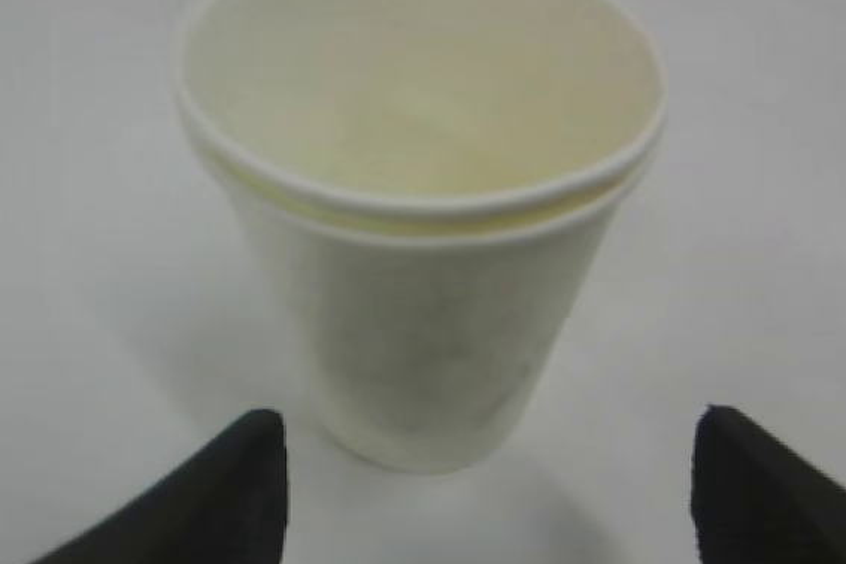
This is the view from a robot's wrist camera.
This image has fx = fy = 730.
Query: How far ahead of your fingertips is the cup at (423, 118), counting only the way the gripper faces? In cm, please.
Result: about 4.4 centimetres
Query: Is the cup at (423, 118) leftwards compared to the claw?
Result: yep
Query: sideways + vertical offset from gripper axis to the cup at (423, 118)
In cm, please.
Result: 1.3 centimetres to the left; 4.9 centimetres up
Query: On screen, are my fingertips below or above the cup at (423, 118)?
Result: below
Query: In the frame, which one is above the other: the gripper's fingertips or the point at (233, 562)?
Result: the gripper's fingertips
